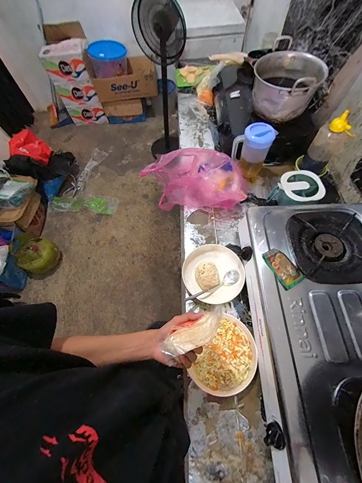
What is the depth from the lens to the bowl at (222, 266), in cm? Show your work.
Edge pixels: (181, 274), (245, 274)
Physical size across the line of sight ≈ 20.7 cm
Apparent size = 245 − 181 = 64 px
Focal length ≈ 210 px
Depth = focal length × physical size ÷ apparent size = 210 × 20.7 ÷ 64 = 67.9 cm
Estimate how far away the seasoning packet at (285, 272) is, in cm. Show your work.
Edge pixels: (269, 250), (296, 285)
Physical size across the line of sight ≈ 11.8 cm
Apparent size = √((296 − 269)² + (285 − 250)²) = 44 px
Depth = focal length × physical size ÷ apparent size = 210 × 11.8 ÷ 44 = 56.3 cm
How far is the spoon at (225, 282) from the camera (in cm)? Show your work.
Edge pixels: (186, 301), (235, 270)
Physical size across the line of sight ≈ 18.4 cm
Apparent size = √((235 − 186)² + (301 − 270)²) = 58 px
Depth = focal length × physical size ÷ apparent size = 210 × 18.4 ÷ 58 = 66.6 cm
